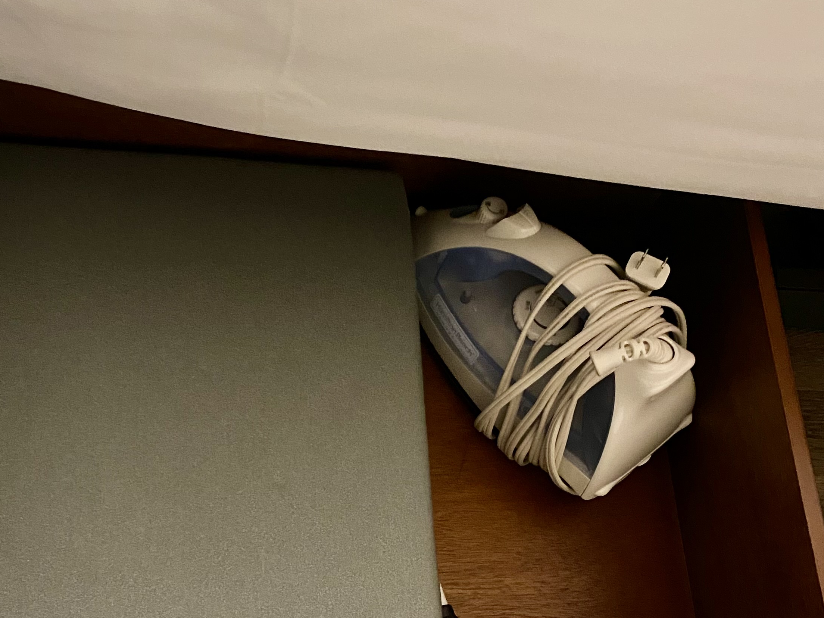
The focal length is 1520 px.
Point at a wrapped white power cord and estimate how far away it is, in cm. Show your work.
Pixel: (574, 361)
Opposite edges: (499, 449), (665, 271)
Size in the image = sqrt((665 - 499)^2 + (449 - 271)^2) = 243 px
Physical size ≈ 18.1 cm
Depth = focal length * physical size / size in the image = 1520 * 18.1 / 243 = 113.2 cm
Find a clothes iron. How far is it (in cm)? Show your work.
Pixel: (555, 343)
Opposite edges: (423, 211), (657, 446)
Size in the image = sqrt((657 - 423)^2 + (446 - 211)^2) = 332 px
Physical size ≈ 25.3 cm
Depth = focal length * physical size / size in the image = 1520 * 25.3 / 332 = 115.8 cm
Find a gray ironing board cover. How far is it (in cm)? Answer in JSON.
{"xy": [164, 481], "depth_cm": 100.0}
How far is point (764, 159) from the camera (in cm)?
100.1
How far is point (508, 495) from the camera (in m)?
1.217
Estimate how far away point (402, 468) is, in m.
1.031
